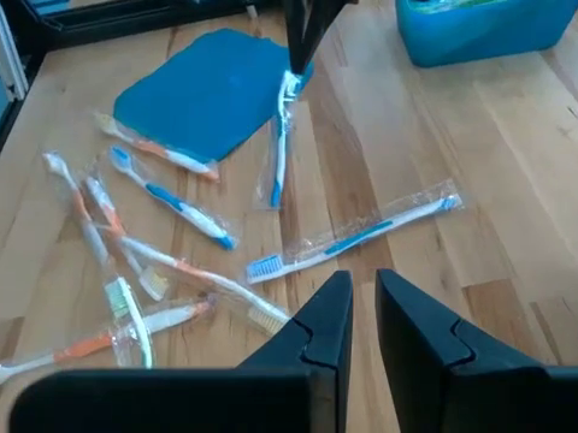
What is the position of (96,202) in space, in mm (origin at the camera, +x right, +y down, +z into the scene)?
(-183, -13, 396)

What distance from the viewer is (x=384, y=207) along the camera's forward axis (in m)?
0.336

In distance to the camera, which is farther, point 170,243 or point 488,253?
point 170,243

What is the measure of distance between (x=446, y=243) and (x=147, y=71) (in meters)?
0.430

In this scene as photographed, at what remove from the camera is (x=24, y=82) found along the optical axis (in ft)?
1.792

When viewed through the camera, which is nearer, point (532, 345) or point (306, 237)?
point (532, 345)

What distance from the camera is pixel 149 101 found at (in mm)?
481

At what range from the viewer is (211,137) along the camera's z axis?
0.426 m

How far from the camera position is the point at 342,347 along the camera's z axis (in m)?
0.065

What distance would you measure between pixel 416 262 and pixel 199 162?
0.771 ft

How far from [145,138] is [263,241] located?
19.8 cm

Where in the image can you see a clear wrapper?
(279, 144)

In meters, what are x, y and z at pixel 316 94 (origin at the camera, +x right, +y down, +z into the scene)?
(0.031, -0.137, 0.437)

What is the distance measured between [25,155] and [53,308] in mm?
213

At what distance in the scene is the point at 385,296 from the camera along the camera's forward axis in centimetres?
8.8

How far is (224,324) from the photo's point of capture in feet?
1.005

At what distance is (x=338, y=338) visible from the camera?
6.6 centimetres

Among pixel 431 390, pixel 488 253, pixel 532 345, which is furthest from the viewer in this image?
pixel 488 253
